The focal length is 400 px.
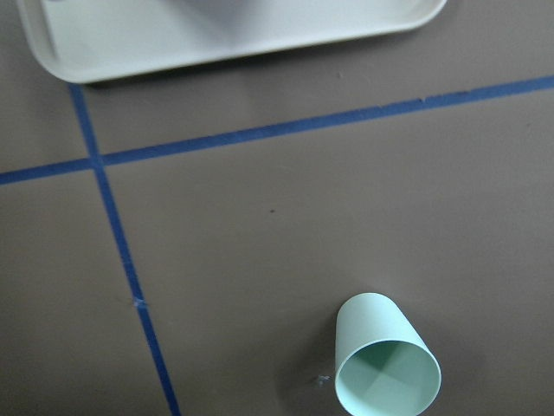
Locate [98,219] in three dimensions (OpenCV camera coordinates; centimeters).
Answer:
(-15.5, 0.8, 35.0)

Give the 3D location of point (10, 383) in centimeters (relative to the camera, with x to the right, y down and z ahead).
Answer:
(-27.1, 17.6, 40.7)

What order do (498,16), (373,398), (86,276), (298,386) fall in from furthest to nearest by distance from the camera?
1. (298,386)
2. (86,276)
3. (373,398)
4. (498,16)

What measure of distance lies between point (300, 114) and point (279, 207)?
79mm

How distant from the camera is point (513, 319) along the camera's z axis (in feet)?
1.209

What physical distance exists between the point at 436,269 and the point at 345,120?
154mm

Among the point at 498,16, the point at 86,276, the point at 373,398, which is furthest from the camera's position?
the point at 86,276

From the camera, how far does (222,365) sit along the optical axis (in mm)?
393

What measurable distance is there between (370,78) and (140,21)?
17.7 cm

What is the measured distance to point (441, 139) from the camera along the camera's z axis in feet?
1.053

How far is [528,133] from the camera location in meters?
0.317

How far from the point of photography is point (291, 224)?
13.63 inches

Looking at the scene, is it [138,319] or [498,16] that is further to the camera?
[138,319]

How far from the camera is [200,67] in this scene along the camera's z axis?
309 millimetres

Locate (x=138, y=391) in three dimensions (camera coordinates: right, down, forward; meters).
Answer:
(-0.140, 0.182, 0.405)

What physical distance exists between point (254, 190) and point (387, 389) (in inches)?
7.77

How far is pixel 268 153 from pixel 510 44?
0.651ft

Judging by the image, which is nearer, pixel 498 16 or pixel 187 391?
pixel 498 16

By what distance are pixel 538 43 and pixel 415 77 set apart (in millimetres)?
92

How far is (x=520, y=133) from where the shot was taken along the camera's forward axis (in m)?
0.317

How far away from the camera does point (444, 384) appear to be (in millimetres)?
393

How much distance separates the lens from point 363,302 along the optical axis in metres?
0.349

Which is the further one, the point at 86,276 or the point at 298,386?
the point at 298,386
